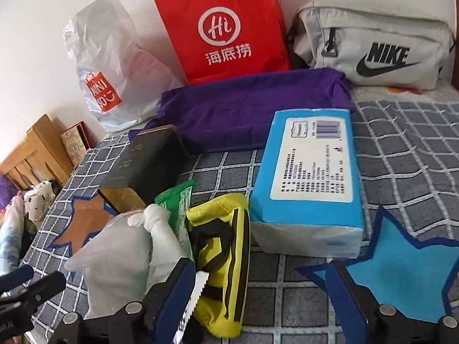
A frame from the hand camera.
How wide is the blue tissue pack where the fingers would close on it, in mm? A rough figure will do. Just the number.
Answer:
86
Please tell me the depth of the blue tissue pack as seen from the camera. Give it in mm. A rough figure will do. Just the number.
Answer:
171
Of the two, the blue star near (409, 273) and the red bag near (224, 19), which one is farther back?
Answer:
red bag
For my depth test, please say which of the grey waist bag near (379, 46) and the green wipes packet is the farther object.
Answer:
grey waist bag
